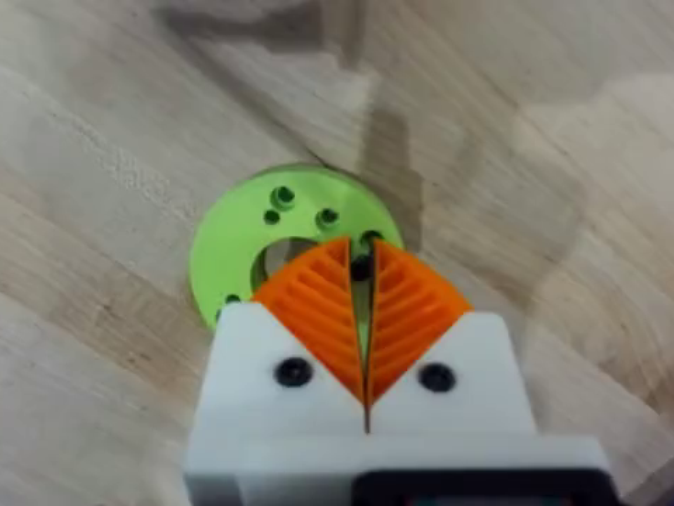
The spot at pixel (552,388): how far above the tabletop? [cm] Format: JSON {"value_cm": 0.0}
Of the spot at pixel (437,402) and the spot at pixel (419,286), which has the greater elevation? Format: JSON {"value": "spot at pixel (437,402)"}
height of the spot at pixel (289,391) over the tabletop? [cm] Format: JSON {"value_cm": 12.0}
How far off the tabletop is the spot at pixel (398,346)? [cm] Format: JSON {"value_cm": 10.5}
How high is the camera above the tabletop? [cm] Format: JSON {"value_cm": 21.5}
